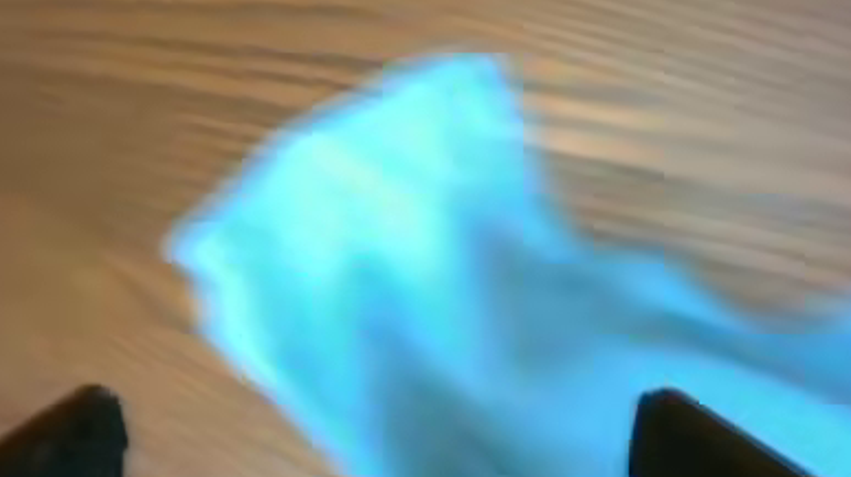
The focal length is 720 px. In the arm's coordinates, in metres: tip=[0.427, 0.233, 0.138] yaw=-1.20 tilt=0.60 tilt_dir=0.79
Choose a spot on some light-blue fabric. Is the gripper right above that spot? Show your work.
Light-blue fabric: pixel (454, 335)
Spot straight below the gripper: (496, 320)
Error right in the picture ~ -0.014 m
Error up in the picture ~ -0.005 m
Picture right, in the arm's axes = (cos(yaw), sin(yaw)) = (cos(-1.20), sin(-1.20)) = (0.362, -0.932)
Picture up, in the arm's axes = (-sin(yaw), cos(yaw)) = (0.932, 0.362)
Move = error right * picture right + error up * picture up = -0.014 * (0.362, -0.932) + (-0.005) * (0.932, 0.362) = (-0.010, 0.011) m
Target = tip + move = (0.427, 0.233) + (-0.010, 0.011) = (0.417, 0.244) m
Distance to move = sqrt((-0.010)**2 + 0.011**2) = 0.015 m
Lined up (within 0.02 m)? 0.015 < 0.02, so yes
